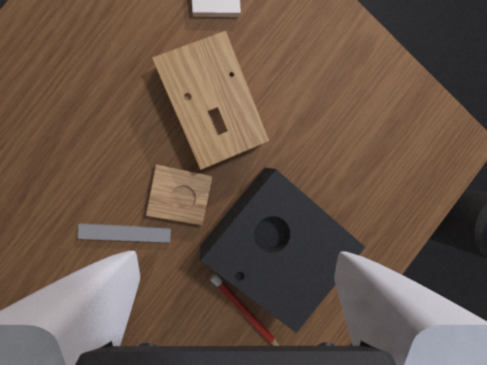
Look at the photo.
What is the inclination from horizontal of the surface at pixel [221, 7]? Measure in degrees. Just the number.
0
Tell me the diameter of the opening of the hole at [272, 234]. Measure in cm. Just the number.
3.8
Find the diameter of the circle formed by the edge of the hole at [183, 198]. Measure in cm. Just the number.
2.8
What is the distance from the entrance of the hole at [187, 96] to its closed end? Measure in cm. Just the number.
0.6
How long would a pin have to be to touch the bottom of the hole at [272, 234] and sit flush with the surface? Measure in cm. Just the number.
1.7
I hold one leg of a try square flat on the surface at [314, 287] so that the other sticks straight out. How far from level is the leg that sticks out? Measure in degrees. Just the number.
90
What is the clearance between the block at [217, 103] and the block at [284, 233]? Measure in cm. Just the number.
2.7
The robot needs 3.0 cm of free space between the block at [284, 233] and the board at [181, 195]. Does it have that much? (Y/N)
N
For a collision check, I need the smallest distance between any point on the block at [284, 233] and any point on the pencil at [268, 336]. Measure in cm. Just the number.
1.4
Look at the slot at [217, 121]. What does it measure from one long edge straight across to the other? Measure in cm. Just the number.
1.2
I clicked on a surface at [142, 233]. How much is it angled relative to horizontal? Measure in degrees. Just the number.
0
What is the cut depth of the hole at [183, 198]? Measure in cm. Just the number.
0.4
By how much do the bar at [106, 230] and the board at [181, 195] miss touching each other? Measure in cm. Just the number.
1.1
